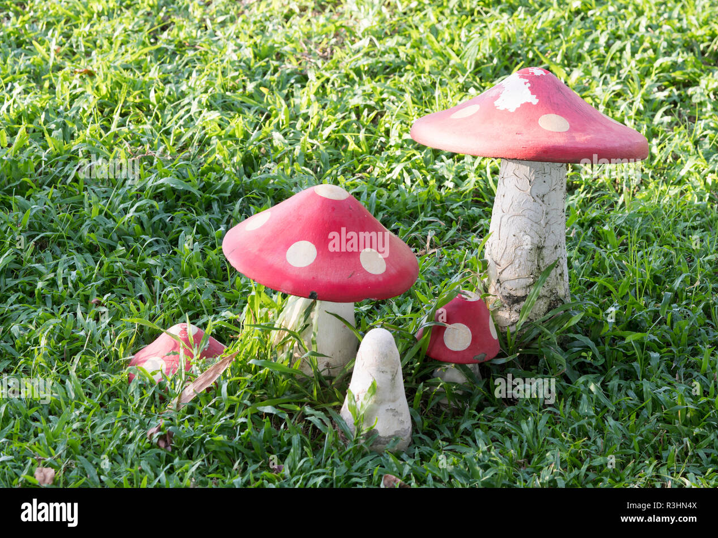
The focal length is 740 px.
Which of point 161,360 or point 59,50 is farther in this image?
point 59,50

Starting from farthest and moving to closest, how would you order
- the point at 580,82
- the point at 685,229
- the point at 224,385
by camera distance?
the point at 580,82, the point at 685,229, the point at 224,385

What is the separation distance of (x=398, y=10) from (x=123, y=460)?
4417mm

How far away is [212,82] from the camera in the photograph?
5.03m

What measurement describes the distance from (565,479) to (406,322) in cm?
106

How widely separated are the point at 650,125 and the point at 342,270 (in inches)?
125

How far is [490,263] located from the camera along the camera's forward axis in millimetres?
3281

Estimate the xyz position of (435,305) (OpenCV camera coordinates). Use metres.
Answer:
(0.31, 0.15, 3.01)

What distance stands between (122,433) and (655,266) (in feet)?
8.84

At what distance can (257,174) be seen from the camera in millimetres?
4371

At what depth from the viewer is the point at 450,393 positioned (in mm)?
2947

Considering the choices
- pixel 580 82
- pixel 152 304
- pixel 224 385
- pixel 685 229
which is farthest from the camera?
pixel 580 82

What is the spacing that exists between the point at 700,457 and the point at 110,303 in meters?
2.64

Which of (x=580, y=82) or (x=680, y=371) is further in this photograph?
(x=580, y=82)

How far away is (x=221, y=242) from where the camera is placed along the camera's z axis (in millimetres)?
3924

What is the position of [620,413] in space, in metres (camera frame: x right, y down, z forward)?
(1.07, 0.59, 3.01)

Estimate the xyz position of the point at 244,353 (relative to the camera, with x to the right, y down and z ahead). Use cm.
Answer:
(-46, 34, 298)

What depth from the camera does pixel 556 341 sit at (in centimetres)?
320

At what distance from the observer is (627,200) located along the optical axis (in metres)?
4.37

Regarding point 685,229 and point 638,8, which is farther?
point 638,8

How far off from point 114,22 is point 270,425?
417 cm

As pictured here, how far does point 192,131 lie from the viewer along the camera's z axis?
4.59 meters
